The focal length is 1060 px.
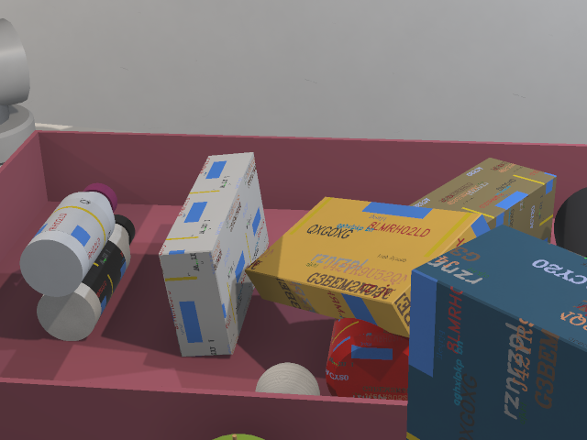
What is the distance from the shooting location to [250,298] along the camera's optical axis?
843 millimetres

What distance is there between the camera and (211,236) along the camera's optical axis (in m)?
0.76

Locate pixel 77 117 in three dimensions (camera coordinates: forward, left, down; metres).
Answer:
(1.615, 0.329, -0.156)

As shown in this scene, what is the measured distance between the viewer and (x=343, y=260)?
2.364ft

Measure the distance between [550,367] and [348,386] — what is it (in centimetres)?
28.9

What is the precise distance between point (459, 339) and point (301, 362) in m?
0.34

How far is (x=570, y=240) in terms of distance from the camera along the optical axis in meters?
0.80

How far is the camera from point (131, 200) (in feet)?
3.33

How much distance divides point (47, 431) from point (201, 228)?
195mm

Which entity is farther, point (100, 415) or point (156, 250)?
point (156, 250)

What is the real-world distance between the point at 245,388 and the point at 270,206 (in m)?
0.29

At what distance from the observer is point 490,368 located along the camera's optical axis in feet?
1.43

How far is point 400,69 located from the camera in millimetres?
1436

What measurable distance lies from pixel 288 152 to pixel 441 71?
51.2cm

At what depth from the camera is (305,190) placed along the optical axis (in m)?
0.99

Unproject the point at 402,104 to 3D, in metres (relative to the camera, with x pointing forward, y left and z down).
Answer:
(1.458, -0.149, -0.158)

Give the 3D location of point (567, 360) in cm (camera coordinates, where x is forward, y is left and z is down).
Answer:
(40.3, -10.4, 5.3)

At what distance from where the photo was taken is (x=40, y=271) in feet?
2.50

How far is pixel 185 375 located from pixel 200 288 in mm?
64
